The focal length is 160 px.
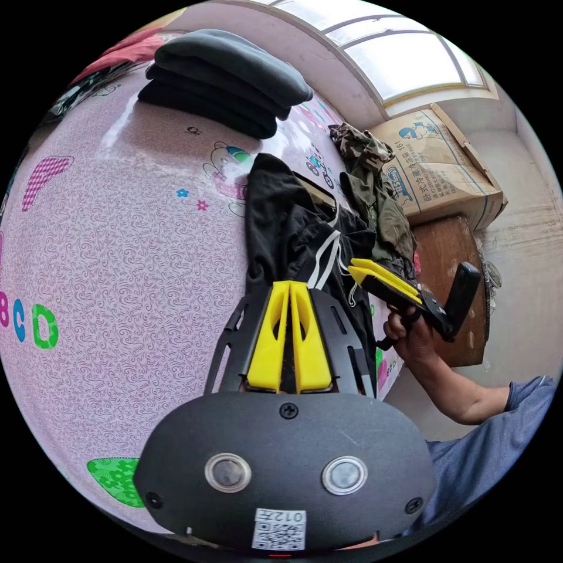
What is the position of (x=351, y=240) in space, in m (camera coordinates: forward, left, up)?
(0.437, -0.189, 0.132)

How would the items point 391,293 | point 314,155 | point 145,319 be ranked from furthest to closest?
point 314,155 → point 391,293 → point 145,319

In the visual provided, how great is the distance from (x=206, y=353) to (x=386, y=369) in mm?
776

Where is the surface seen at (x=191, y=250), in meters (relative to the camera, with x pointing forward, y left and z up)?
(0.178, 0.114, 0.043)

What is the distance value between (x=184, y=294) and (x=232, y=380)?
144 mm

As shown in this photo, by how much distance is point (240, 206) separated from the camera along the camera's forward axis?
0.763ft

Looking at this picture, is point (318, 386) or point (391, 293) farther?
point (391, 293)

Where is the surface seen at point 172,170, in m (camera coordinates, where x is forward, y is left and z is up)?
(0.158, 0.152, 0.156)

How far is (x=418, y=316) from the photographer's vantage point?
6.97 inches

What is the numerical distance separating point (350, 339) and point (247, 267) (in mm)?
183

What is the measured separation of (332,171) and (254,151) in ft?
1.211

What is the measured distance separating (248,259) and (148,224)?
0.464 feet

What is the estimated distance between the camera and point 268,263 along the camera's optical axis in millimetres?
232

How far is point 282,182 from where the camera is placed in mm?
238

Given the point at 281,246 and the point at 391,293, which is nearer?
the point at 391,293

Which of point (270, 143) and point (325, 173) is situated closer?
point (270, 143)

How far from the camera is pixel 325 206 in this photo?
37.7cm

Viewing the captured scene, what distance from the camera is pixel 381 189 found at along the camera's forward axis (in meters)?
0.653

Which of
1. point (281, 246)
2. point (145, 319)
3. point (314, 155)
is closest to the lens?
point (145, 319)

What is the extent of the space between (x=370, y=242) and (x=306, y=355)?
1.501 feet

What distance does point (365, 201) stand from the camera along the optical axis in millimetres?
513

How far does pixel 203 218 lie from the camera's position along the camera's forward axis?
0.191 metres

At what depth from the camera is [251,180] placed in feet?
0.741
